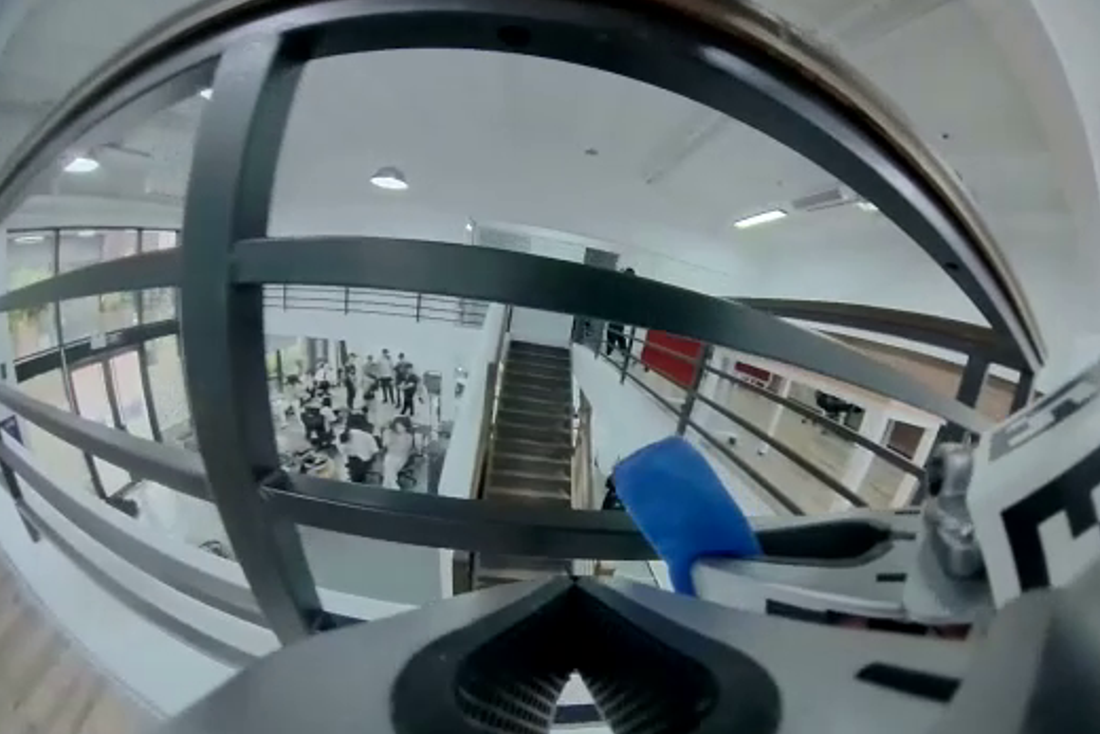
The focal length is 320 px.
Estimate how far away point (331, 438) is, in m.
5.529
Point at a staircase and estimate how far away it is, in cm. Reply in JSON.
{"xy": [529, 443], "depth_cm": 475.8}
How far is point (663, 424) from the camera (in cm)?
229.4
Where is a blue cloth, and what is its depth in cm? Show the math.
Position in the image: (671, 491)
Edge pixels: (645, 536), (724, 486)
Span in the image = sqrt((724 - 645)^2 + (536 - 486)^2) = 93 px
Physical span: about 5.5 cm
Depth = focal length * physical span / span in the image = 320 * 5.5 / 93 = 18.9 cm
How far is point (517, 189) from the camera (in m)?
5.001
